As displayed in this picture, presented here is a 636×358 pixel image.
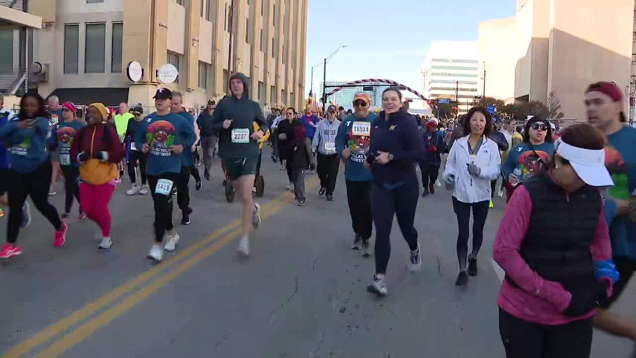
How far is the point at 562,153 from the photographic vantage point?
2.82 m

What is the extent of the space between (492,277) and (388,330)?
2.28 metres

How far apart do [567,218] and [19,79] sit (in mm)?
32816

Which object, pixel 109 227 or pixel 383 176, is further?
pixel 109 227

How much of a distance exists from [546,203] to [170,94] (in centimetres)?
526

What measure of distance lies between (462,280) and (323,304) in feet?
5.37

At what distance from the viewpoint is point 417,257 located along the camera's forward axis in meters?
6.71

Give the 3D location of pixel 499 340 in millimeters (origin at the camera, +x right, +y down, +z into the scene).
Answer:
(1383, 1232, 4750)

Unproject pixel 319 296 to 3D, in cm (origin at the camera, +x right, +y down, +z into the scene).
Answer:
(1, 109, 578)

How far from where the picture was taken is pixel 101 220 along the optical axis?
7539mm

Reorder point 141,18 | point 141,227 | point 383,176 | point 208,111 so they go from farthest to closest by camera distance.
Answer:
point 141,18
point 208,111
point 141,227
point 383,176

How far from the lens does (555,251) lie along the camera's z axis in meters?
2.88

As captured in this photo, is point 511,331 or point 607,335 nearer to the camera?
point 511,331

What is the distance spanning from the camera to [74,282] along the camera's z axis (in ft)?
19.8

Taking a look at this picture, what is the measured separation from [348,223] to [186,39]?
87.3ft

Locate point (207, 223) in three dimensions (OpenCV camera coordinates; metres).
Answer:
(-1.69, 0.69, 9.59)

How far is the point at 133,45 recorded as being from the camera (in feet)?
98.1

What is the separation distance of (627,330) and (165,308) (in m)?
3.53

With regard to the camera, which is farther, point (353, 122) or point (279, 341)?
point (353, 122)

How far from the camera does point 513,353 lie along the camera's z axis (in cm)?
298

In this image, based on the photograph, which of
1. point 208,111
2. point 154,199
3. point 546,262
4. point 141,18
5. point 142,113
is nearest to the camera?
point 546,262

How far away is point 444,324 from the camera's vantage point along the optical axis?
5070 millimetres

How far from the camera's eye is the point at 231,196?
12.1 metres
